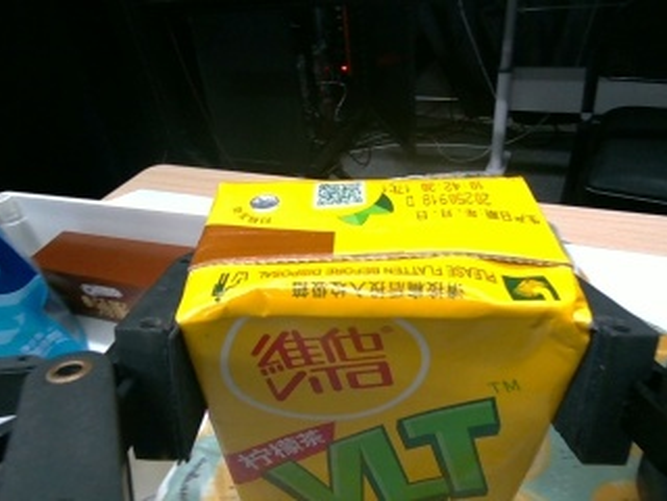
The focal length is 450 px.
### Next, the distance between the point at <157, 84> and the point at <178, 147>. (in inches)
8.4 inches.

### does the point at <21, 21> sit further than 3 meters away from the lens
No.

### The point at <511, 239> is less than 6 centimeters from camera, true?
No.

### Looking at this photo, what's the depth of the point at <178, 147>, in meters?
1.520 meters.

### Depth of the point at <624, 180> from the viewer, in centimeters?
85.6 centimeters.

